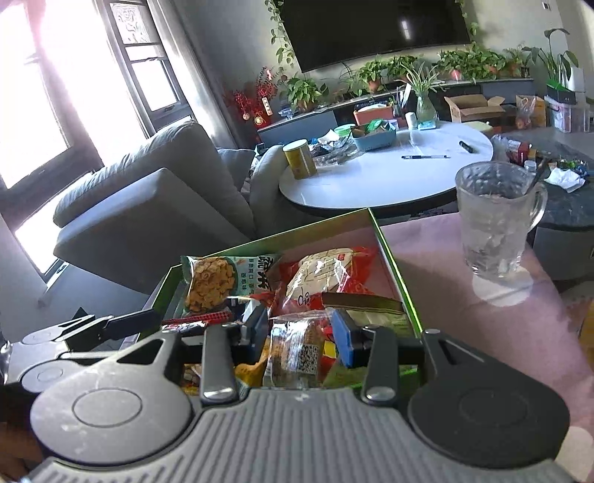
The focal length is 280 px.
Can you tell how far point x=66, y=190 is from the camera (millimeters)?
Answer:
964 mm
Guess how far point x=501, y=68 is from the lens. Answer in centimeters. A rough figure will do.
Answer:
152 cm
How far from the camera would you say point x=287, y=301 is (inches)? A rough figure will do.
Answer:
10 in
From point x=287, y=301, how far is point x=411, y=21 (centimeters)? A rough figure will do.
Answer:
259 cm
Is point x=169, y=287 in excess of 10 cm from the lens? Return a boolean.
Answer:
True
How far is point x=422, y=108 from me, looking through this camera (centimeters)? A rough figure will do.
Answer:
96 cm
